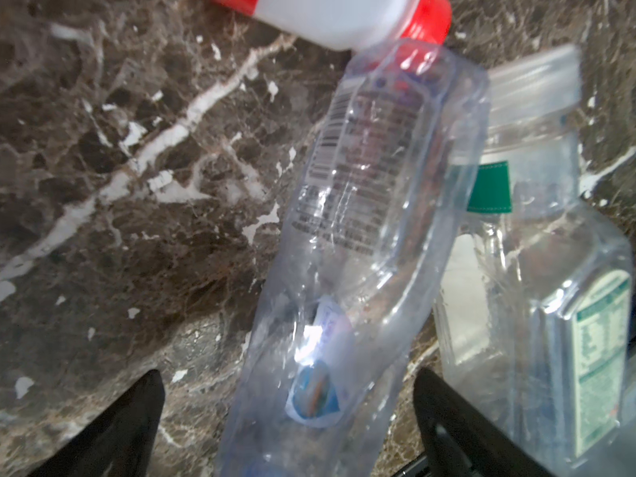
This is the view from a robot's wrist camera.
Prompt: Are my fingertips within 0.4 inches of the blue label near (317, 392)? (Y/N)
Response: N

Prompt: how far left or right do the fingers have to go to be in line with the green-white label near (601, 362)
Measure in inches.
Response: 4.6 inches to the right

